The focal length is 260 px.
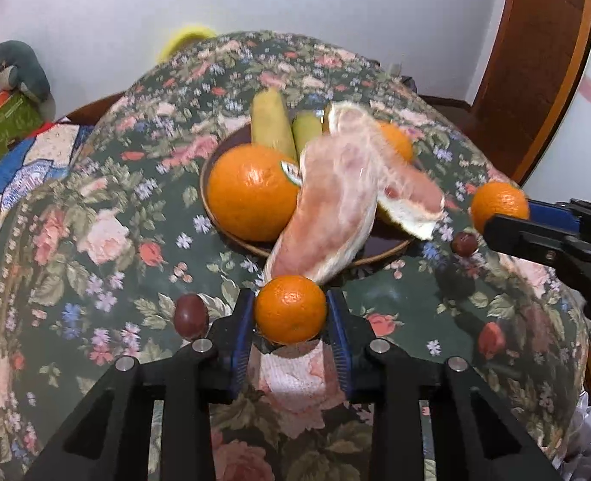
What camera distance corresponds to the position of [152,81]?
1.357 ft

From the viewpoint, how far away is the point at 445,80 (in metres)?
1.52

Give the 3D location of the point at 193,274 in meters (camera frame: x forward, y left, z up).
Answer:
(0.161, 0.066, -0.022)

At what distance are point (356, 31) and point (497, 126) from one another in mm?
1303

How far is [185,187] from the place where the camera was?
0.20 metres

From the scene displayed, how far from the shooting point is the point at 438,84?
154.8 cm

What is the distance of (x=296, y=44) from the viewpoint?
0.46 metres

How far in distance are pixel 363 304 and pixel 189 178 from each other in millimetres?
168

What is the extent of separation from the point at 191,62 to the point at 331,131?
44.3cm

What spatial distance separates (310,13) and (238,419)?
1546 millimetres

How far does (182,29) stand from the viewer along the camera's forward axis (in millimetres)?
882

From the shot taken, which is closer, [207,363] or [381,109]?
[207,363]

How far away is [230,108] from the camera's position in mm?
310

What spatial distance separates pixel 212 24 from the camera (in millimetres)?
914

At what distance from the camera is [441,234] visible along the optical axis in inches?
7.49

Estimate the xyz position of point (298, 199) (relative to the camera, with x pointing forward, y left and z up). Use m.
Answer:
(0.146, -0.002, 0.023)

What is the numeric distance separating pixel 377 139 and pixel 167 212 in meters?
0.16

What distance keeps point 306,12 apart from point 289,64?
3.379ft

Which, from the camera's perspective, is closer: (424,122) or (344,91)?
(424,122)

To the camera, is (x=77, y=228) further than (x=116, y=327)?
Yes

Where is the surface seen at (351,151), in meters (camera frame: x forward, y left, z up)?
(0.135, -0.030, 0.048)

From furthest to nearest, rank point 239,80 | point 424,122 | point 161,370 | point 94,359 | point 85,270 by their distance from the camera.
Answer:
point 239,80 > point 424,122 > point 85,270 > point 94,359 > point 161,370

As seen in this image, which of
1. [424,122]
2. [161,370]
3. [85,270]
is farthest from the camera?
[424,122]
